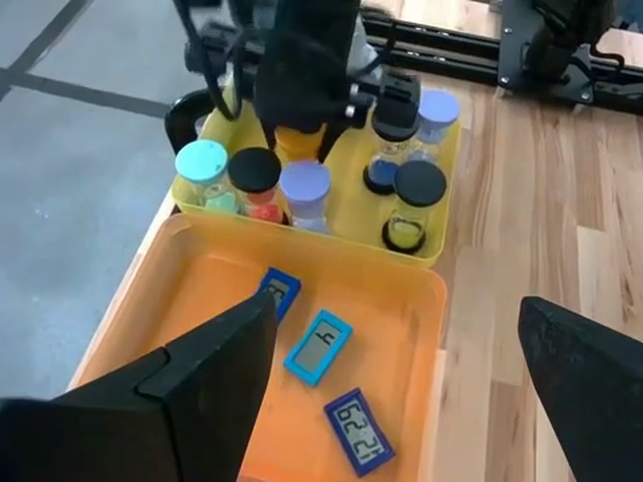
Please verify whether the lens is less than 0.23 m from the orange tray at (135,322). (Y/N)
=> N
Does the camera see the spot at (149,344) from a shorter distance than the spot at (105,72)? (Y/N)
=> Y
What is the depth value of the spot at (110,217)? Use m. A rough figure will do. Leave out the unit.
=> 1.5
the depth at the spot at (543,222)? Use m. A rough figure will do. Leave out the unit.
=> 0.5
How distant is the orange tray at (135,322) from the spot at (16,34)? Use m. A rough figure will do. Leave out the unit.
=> 2.1
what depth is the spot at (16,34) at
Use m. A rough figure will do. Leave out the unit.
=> 1.9
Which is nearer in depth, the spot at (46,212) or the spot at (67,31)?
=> spot at (46,212)
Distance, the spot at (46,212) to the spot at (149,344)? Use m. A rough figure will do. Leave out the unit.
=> 1.3
